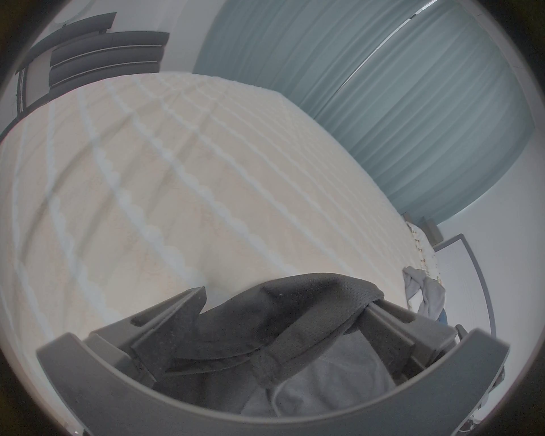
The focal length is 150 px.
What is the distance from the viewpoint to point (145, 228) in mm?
112

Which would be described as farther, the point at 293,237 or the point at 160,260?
the point at 293,237

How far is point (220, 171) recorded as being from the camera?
0.196 meters

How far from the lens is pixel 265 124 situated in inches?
14.74

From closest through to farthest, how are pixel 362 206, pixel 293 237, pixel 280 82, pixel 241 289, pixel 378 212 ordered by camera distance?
pixel 241 289 < pixel 293 237 < pixel 362 206 < pixel 378 212 < pixel 280 82

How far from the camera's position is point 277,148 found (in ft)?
1.067

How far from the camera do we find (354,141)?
1087 millimetres

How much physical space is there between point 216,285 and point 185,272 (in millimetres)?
30

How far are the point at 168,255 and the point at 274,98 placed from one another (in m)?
0.911

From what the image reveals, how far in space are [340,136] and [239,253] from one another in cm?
137.6

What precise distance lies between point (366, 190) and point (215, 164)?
2.190 ft

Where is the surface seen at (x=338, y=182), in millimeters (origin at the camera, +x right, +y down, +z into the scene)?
(211, -111, 431)

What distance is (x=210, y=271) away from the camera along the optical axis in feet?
0.419

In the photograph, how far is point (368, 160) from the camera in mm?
1120

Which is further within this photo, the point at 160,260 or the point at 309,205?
the point at 309,205

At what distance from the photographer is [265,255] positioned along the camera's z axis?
16.9 cm

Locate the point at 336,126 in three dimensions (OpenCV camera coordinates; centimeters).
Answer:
(55.9, -78.6, 108.2)

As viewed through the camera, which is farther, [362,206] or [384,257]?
[362,206]

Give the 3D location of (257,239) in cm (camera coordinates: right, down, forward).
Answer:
(-1.6, 2.6, 17.4)

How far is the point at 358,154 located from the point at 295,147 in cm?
108.9

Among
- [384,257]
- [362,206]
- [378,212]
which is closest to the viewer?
[384,257]

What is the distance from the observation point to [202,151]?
0.197 m

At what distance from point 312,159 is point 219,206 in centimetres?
33.8
